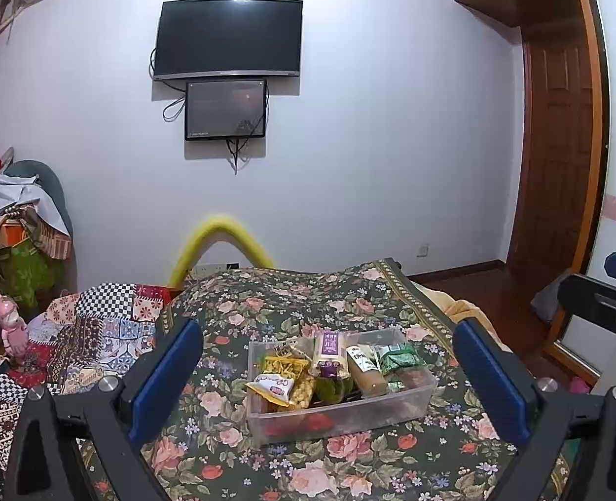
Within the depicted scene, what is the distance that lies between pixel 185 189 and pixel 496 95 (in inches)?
85.23

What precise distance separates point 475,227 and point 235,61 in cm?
194.3

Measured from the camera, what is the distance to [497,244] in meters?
2.16

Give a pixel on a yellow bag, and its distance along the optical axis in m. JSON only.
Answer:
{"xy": [279, 390], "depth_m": 0.351}

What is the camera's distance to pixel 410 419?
37.9 cm

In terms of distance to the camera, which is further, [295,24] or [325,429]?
[295,24]

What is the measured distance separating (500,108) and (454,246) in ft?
3.65

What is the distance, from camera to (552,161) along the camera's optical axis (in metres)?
1.53

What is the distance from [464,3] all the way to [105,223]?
8.716 feet

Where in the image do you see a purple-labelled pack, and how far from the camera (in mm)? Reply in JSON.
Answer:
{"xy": [330, 351], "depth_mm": 394}

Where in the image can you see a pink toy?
[13,328]

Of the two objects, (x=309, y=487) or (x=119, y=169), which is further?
(x=119, y=169)

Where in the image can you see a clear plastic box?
[370,414]

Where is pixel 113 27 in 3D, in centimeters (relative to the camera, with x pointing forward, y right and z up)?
(101.9, -106.2, 113.4)

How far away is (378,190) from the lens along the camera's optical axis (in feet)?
5.62

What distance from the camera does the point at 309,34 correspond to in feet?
4.26

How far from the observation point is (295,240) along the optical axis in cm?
168.8

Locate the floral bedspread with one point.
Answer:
[329, 496]

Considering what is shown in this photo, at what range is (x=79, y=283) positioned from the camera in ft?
4.67

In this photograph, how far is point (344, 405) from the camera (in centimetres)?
34.2

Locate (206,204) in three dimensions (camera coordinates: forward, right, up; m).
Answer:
(1.499, -0.526, 0.231)

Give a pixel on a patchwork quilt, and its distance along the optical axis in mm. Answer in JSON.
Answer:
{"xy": [97, 333], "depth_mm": 782}

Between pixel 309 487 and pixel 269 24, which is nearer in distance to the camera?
pixel 309 487
